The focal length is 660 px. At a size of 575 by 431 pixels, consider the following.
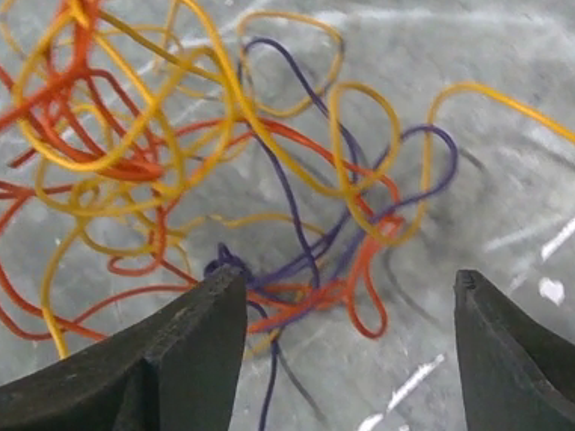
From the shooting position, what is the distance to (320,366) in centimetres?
21.3

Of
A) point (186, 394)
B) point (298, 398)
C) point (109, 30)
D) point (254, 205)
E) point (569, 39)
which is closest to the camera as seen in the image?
point (186, 394)

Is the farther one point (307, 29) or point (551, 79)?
point (307, 29)

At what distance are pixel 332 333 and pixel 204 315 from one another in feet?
0.340

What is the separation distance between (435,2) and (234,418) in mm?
155

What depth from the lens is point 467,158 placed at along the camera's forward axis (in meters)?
0.194

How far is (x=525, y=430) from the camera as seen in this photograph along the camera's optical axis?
0.076 metres

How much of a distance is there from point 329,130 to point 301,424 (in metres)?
0.098

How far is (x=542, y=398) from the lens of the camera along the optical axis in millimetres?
72

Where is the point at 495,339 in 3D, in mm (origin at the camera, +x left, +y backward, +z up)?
(-32, -96, -19)

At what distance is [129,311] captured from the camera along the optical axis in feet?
0.868

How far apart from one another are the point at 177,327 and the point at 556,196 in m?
0.118

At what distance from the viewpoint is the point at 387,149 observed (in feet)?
0.689

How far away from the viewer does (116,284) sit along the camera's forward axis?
0.271m

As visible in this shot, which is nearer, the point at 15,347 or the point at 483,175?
the point at 483,175

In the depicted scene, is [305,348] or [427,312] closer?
[427,312]

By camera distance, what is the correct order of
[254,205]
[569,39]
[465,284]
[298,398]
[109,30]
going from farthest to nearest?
[109,30] > [254,205] > [298,398] > [569,39] > [465,284]

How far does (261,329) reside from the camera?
0.228 meters

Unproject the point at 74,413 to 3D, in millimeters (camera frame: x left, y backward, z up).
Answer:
(22, -73, -21)

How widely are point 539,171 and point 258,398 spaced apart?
4.69 inches

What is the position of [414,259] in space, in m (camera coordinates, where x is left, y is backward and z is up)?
(-0.040, -0.200, -0.014)

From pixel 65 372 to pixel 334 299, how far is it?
0.428 ft

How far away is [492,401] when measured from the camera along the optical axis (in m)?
0.097
